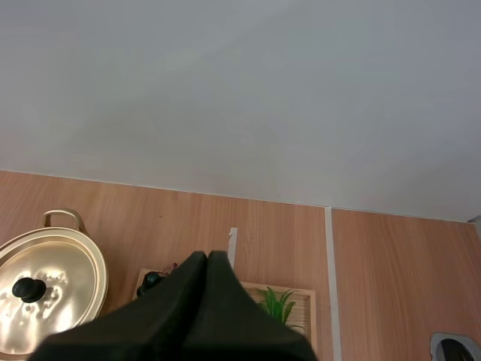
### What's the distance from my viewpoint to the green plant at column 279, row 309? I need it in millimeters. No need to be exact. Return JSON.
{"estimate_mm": 379}

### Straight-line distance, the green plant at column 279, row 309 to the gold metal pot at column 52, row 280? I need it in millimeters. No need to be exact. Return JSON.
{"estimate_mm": 295}

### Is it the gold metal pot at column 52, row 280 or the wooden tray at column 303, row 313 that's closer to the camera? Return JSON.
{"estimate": "gold metal pot"}

